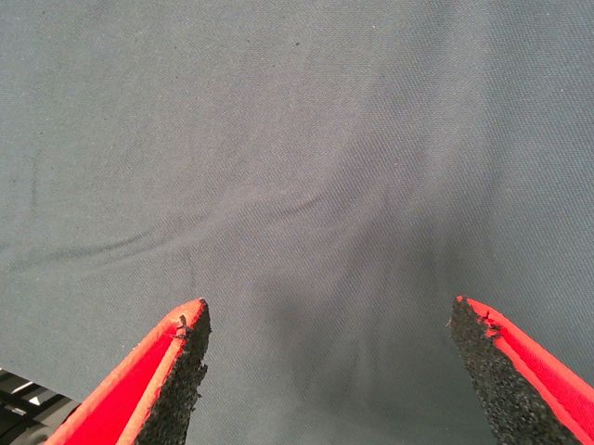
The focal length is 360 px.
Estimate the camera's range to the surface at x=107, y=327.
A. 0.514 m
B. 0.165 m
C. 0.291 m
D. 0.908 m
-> B
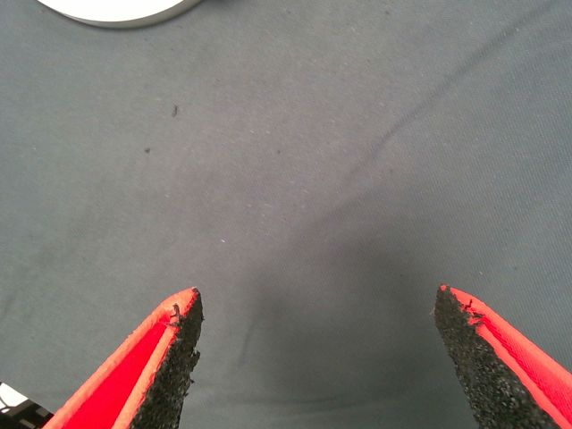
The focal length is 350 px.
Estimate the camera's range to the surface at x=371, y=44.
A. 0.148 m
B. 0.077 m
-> A
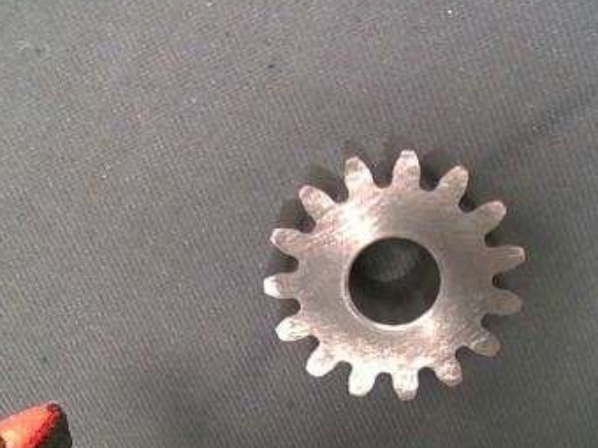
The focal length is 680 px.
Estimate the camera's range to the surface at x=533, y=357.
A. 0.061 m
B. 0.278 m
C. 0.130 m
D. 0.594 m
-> C
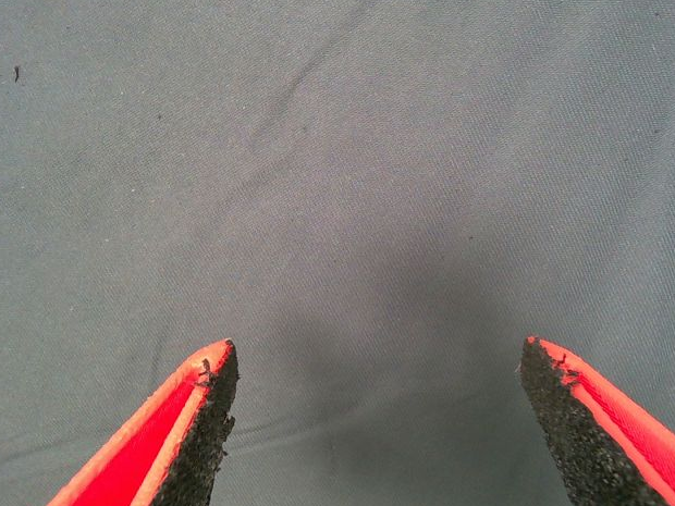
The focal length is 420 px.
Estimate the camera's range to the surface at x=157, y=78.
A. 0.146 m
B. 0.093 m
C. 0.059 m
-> A
